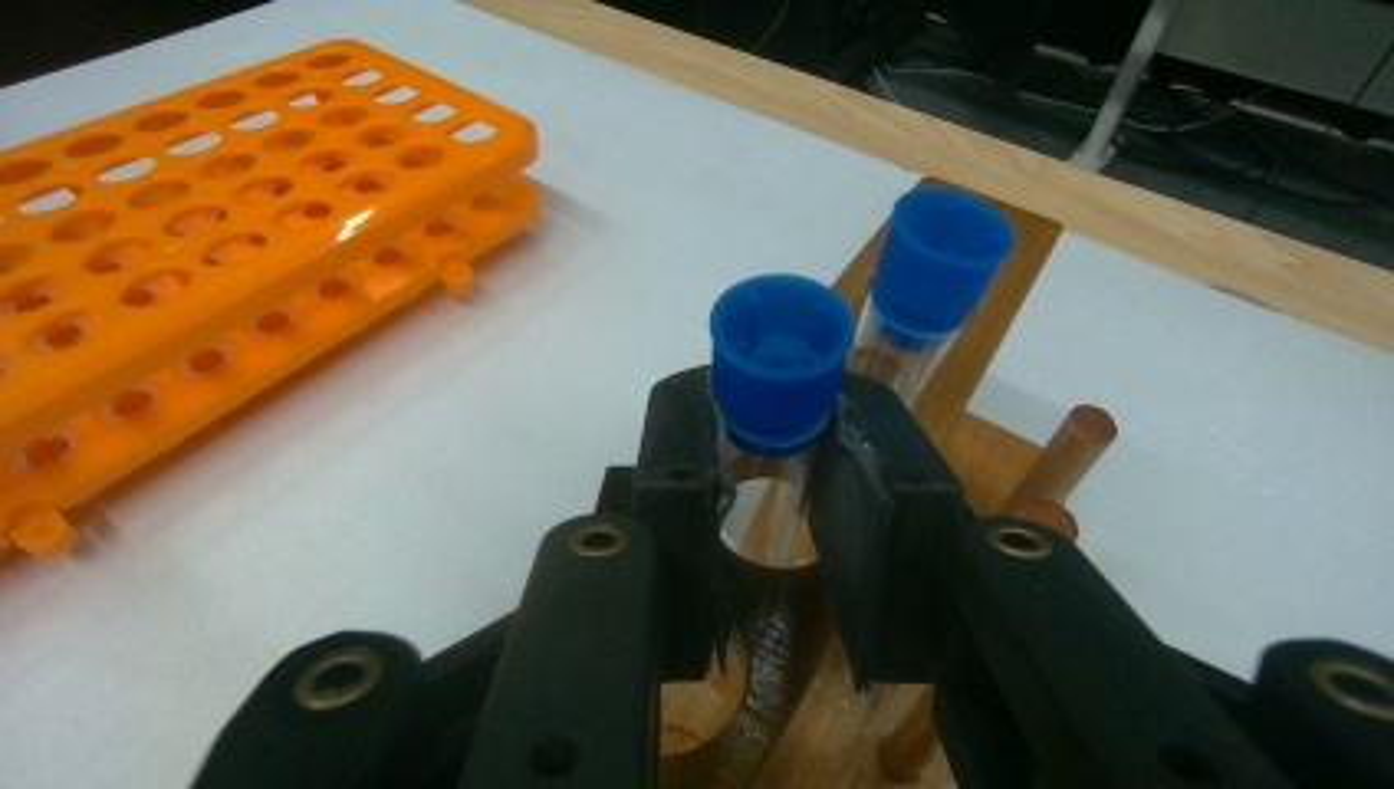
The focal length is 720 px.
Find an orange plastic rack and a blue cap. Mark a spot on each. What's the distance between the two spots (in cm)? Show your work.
Orange plastic rack: at (228, 221), depth ≈ 21.8 cm
Blue cap: at (780, 320), depth ≈ 7.3 cm
Offset in the image plane ≈ 15.9 cm
Depth offset = 21.8 − 7.3 = 14.5 cm
Straight-line distance = √(offset in the image plane² + depth offset²) = √(15.9² + 14.5²) = 21.5 cm
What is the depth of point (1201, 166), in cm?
156.2
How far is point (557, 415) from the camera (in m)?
0.233
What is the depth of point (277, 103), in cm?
26.7
